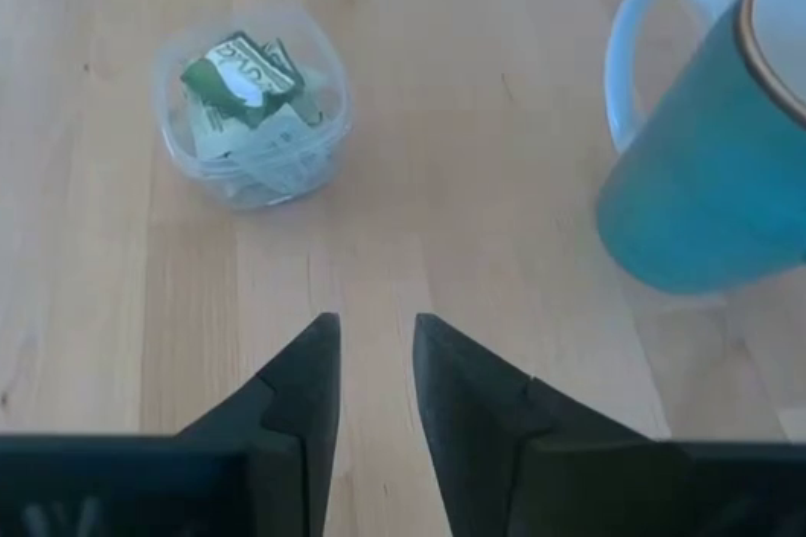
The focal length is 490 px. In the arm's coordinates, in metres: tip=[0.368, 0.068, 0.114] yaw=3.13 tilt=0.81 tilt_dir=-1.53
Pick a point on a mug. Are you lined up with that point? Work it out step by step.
Mug: at (707, 199)
Spot straight below the gripper: (368, 423)
Offset right in the picture ≈ 0.124 m
Offset up in the picture ≈ 0.068 m
Picture right, in the arm's axes = (cos(yaw), sin(yaw)) = (cos(3.13), sin(3.13)) = (-1.000, 0.012)
Picture up, in the arm's axes = (-sin(yaw), cos(yaw)) = (-0.012, -1.000)
Move = offset right × picture right + offset up × picture up = 0.124 × (-1.000, 0.012) + 0.068 × (-0.012, -1.000) = (-0.125, -0.067) m
New position = tip + move = (0.368, 0.068) + (-0.125, -0.067) = (0.243, 0.001) m
Distance to move = √((-0.125)² + (-0.067)²) = 0.142 m
Lined up (within 0.02 m)? 0.142 ≥ 0.02, so no
